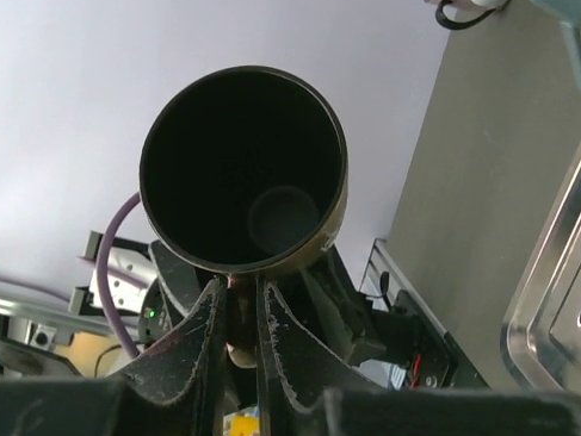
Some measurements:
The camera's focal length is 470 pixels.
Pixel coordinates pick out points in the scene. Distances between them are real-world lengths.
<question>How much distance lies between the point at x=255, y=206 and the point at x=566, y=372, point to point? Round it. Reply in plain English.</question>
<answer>The distance is about 28 cm.</answer>
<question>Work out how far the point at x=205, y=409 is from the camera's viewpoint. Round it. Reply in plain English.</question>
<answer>Close to 4 cm.</answer>
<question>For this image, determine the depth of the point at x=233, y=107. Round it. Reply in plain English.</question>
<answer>The depth is 16 cm.</answer>
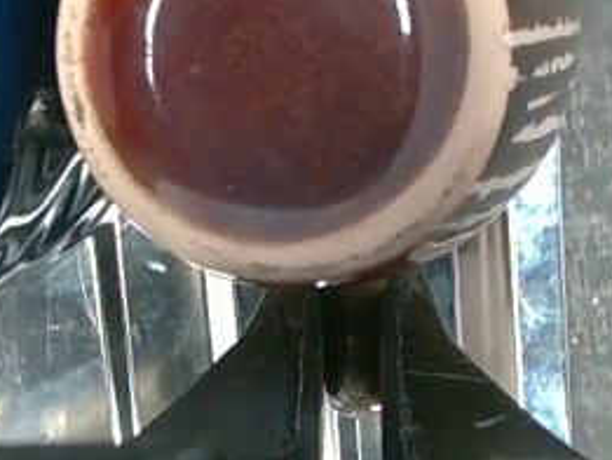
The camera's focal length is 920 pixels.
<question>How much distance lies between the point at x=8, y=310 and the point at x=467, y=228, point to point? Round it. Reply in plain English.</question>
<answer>The distance is about 12 cm.</answer>
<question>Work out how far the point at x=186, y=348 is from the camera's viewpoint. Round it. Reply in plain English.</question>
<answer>Close to 18 cm.</answer>
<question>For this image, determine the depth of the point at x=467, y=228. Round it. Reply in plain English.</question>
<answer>The depth is 9 cm.</answer>
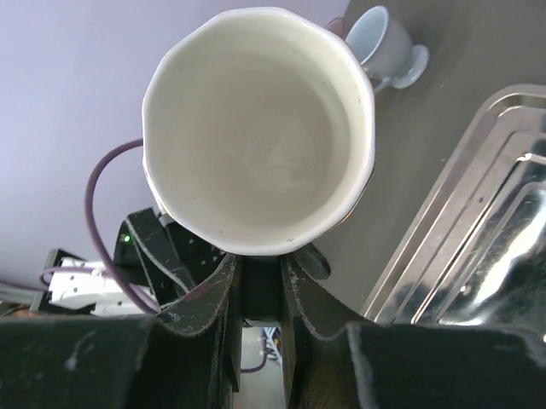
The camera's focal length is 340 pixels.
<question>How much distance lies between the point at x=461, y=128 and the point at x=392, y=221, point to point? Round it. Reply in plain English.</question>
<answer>The distance is about 14 cm.</answer>
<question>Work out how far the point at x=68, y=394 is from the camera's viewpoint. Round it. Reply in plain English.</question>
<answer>Close to 3 cm.</answer>
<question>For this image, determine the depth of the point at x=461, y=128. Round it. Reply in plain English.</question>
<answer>The depth is 40 cm.</answer>
